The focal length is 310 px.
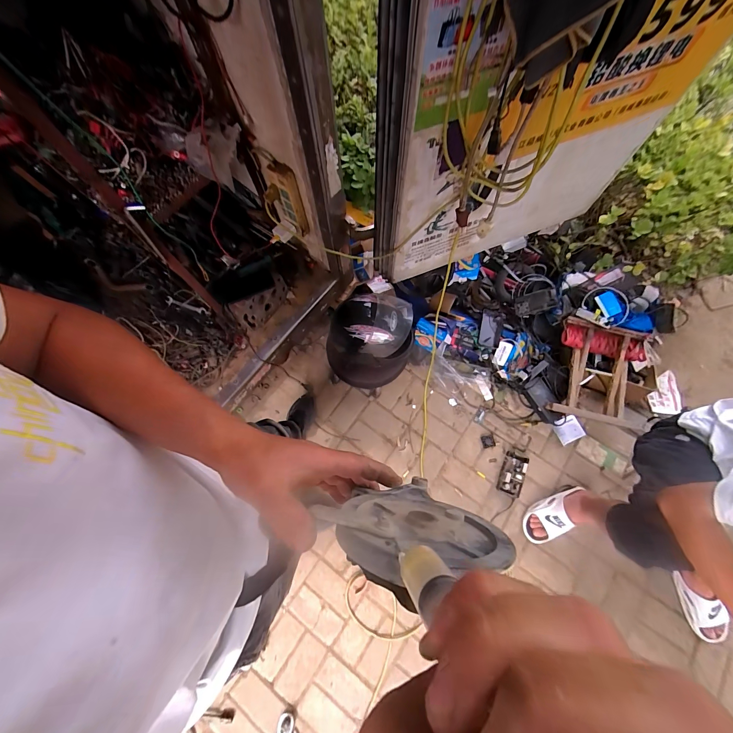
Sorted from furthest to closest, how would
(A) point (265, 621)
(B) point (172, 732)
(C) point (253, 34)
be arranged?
(C) point (253, 34) > (A) point (265, 621) > (B) point (172, 732)

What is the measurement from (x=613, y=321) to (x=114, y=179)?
1.662 meters

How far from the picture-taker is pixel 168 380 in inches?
11.04

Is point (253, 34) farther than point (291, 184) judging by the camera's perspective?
No

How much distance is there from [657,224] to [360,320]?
102.5cm

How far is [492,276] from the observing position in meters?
1.327

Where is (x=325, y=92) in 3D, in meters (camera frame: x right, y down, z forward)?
(-0.096, -0.649, 0.746)

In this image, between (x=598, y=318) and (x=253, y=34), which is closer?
(x=253, y=34)

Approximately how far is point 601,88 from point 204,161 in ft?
2.914

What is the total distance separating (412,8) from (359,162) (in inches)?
35.01

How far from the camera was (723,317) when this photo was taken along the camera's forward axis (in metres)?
1.340

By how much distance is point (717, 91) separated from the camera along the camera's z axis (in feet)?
3.759

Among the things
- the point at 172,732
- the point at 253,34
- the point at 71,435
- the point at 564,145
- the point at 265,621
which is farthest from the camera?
the point at 564,145

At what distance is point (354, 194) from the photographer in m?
1.219

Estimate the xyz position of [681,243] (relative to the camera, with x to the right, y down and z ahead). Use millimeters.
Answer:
(1014, -395, 1013)

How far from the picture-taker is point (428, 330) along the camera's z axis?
4.196ft

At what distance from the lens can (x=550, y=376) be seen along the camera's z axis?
125.0cm

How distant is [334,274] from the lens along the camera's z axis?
1238mm

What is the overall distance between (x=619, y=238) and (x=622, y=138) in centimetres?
65.9

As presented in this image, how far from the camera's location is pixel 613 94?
69.0cm

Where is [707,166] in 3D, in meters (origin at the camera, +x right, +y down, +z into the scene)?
(1.096, -0.643, 1.011)

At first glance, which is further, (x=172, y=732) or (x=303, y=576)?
(x=303, y=576)

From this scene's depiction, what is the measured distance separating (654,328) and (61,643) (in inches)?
63.13
